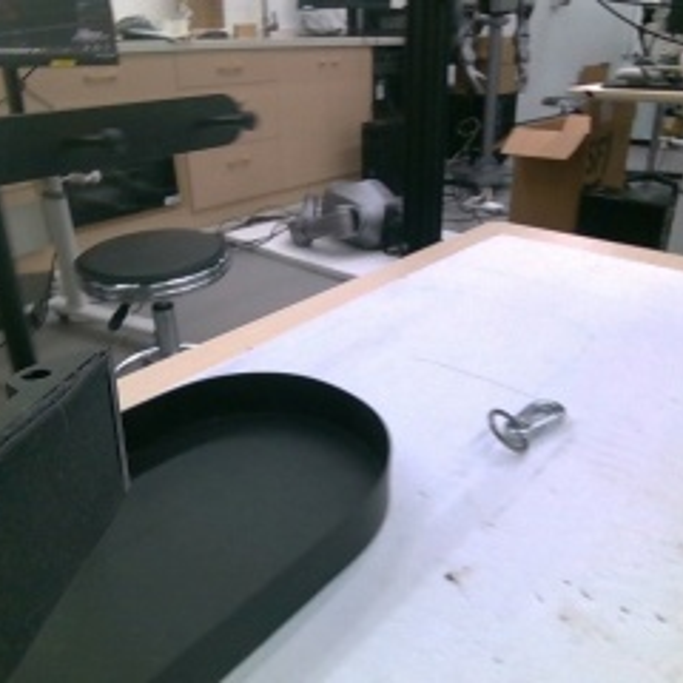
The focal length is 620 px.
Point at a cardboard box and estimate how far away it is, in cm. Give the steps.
Pixel: (550, 157)
Edges: (516, 166), (624, 166)
Size in pixels = 624 - 516 = 108 px
True size ≈ 41.4 cm
Depth = focal length * true size / size in pixels = 620 * 41.4 / 108 = 237.7 cm
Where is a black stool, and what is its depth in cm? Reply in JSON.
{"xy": [152, 263], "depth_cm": 124.9}
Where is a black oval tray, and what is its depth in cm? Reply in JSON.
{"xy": [323, 428], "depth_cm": 38.1}
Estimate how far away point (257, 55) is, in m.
2.916
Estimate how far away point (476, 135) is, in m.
3.605
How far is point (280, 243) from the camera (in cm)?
271.9
